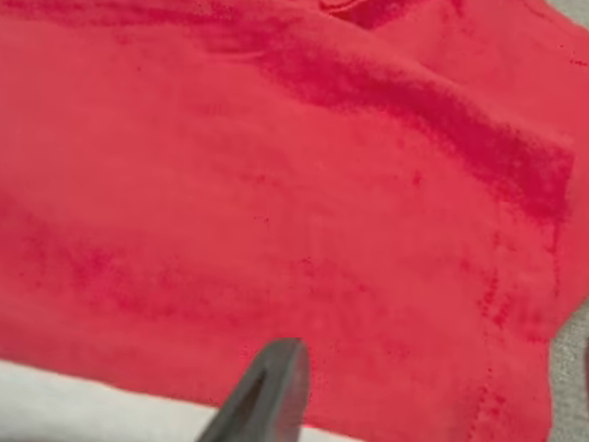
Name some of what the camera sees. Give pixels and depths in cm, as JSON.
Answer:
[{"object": "garment", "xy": [81, 150], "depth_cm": 18.8}]

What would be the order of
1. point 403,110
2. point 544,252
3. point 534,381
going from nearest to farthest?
1. point 534,381
2. point 544,252
3. point 403,110

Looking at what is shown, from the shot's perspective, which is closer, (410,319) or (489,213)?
(410,319)

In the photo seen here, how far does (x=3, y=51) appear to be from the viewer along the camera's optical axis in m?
0.216

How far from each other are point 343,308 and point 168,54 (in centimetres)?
10.5

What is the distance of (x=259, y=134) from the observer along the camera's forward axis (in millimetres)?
194

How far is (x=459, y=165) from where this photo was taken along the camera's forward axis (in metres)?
0.196

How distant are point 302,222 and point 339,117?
46 mm

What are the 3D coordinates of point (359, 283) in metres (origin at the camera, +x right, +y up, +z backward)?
(0.015, -0.014, -0.158)

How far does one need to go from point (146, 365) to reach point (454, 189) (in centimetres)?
9.6

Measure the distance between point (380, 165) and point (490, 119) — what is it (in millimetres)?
35

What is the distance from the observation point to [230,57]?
0.712 feet

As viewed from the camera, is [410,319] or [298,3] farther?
[298,3]

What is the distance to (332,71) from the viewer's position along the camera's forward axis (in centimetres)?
20.9

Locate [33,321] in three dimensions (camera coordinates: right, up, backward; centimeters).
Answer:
(-4.9, -1.9, -14.0)

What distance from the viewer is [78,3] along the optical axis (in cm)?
23.1

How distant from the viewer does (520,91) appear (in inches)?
9.28

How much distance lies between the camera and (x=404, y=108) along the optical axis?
204mm
